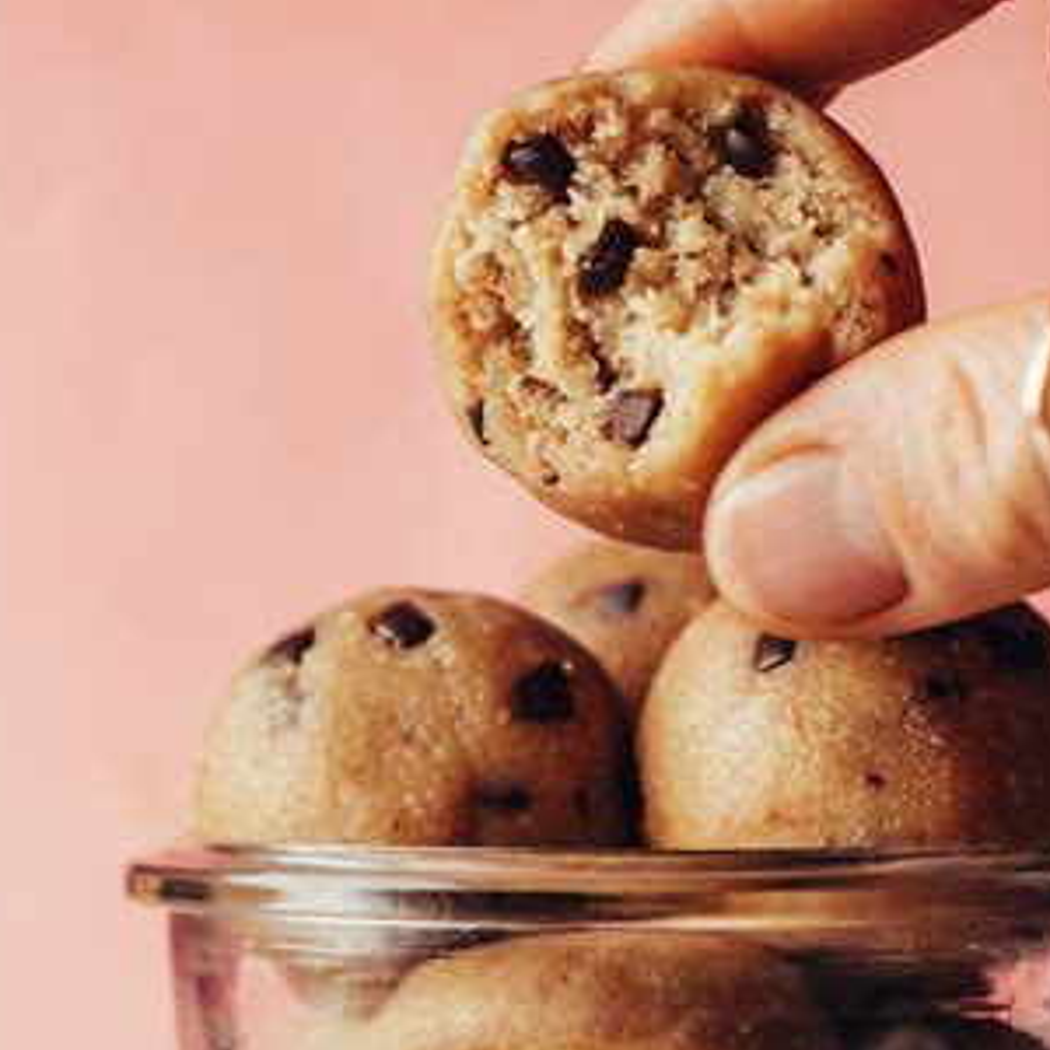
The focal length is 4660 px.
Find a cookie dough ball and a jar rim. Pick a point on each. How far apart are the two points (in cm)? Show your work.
Cookie dough ball: pixel (656, 285), depth ≈ 38.2 cm
Jar rim: pixel (642, 876), depth ≈ 37.9 cm
Difference in the image plane ≈ 4.9 cm
Depth difference = 38.2 - 37.9 = 0.3 cm
Total distance = √(difference in the image plane² + depth difference²) = √(4.9² + 0.3²) = 4.9 cm
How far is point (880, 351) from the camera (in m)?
0.368
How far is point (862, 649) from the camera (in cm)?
38.7
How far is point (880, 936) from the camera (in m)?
0.389
